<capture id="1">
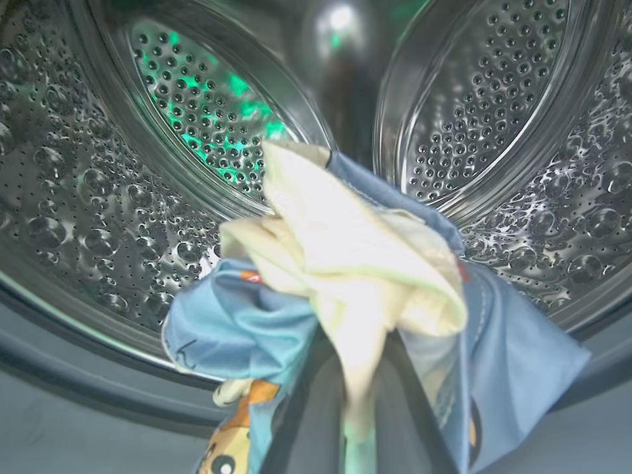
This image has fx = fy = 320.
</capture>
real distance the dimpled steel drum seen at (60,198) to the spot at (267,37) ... 22.6 cm
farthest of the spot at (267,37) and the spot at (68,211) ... The spot at (267,37)
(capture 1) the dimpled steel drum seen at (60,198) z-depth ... 27.1 cm
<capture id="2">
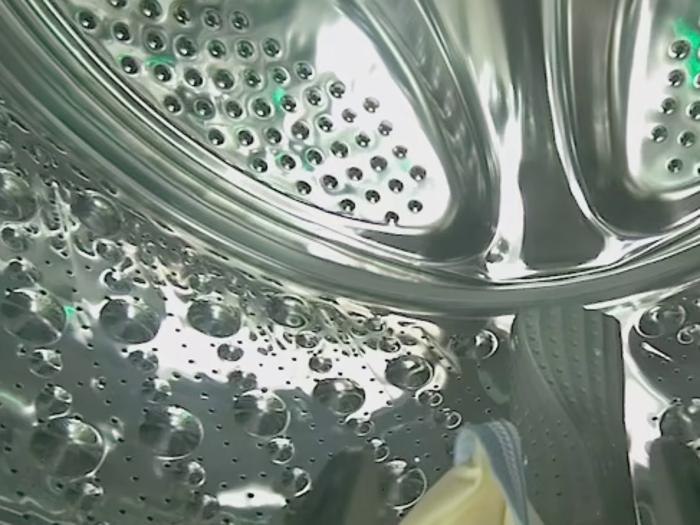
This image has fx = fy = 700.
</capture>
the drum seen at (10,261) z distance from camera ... 32.9 cm
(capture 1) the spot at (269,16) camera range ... 30.5 cm
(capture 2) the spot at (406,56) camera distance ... 34.9 cm
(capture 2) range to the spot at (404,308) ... 38.2 cm
